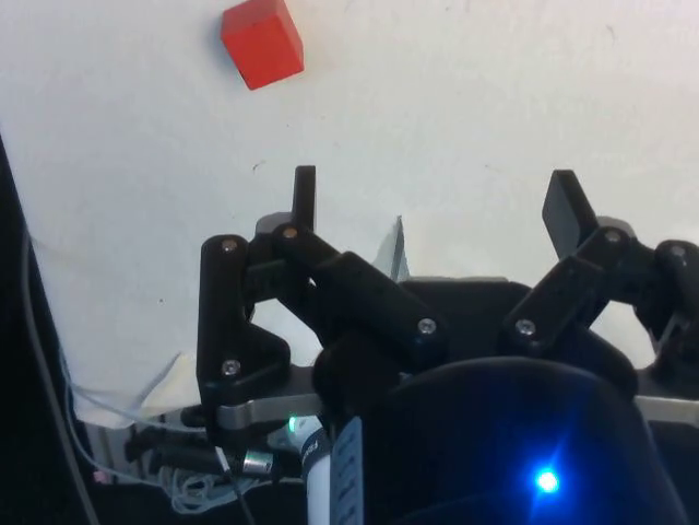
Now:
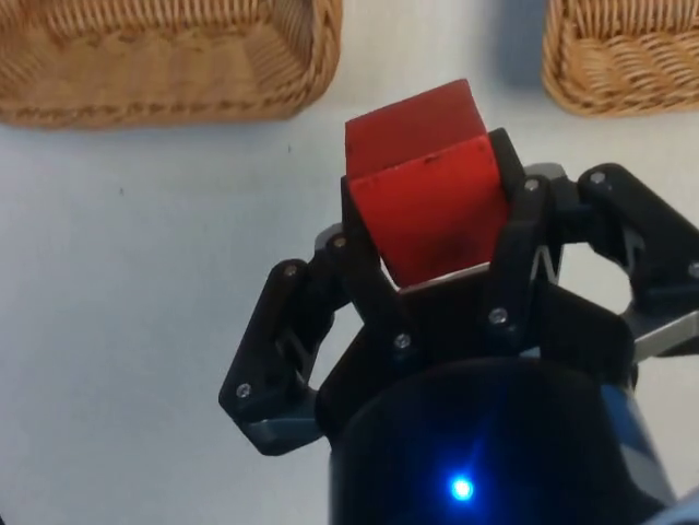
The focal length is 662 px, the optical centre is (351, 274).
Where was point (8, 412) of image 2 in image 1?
[51, 119]
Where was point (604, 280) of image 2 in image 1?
[583, 63]
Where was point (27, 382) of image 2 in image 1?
[73, 90]
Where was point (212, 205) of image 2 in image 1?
out of view
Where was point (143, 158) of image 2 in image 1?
out of view
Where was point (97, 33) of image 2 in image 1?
out of view
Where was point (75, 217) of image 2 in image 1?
out of view
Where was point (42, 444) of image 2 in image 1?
[77, 156]
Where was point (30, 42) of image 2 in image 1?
out of view
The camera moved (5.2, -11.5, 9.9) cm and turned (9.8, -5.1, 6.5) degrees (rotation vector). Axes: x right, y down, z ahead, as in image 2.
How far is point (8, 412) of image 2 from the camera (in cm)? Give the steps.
Match in image 1: (51, 119)
Lens distortion: small
With the camera's turn undone = (51, 119) rotated by (-9.8, 5.1, -6.5) degrees = (116, 268)
Disparity in y = 268 - 412 = -144 px
Pixels from centre = 268 - 274 = -6 px
Depth = (focal length * move down - pixels from centre * move ahead) / disparity = (662 * (-11.5) - (-6) * 9.9) / (-144) = (-7613 - (-59.4)) / (-144) = -7553.6 / (-144) = 52.5 cm
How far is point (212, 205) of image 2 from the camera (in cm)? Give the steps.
Match in image 1: out of view, so can't triangulate
Estimated depth ~ 44.9 cm
